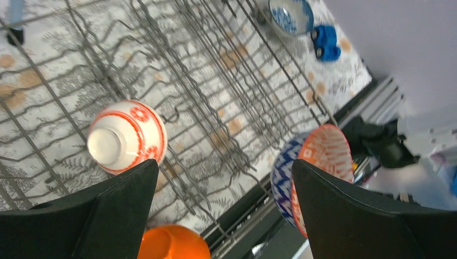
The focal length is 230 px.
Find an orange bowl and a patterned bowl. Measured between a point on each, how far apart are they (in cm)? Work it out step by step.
Orange bowl: pixel (170, 242), depth ≈ 28.3 cm
Patterned bowl: pixel (127, 140), depth ≈ 29.0 cm
Gap across the image ≈ 13.7 cm
Depth gap = 29.0 − 28.3 = 0.7 cm
Straight-line distance = √(gap across the image² + depth gap²) = √(13.7² + 0.7²) = 13.7 cm
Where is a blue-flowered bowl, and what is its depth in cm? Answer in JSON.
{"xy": [281, 172], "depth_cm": 22.1}
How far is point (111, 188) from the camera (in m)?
0.092
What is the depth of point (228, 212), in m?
0.417
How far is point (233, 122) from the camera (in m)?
0.454
